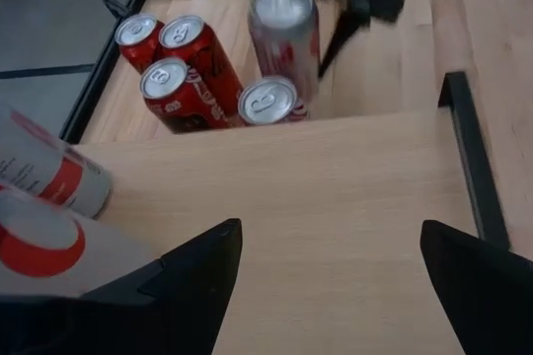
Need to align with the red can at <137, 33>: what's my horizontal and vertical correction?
Left 21 centimeters, then up 9 centimeters
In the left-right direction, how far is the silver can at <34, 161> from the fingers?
Left 17 centimeters
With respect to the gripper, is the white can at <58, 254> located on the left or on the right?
Left
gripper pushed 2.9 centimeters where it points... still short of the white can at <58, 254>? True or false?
False
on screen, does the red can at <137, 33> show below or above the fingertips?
Above
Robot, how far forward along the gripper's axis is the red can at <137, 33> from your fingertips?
31 centimeters
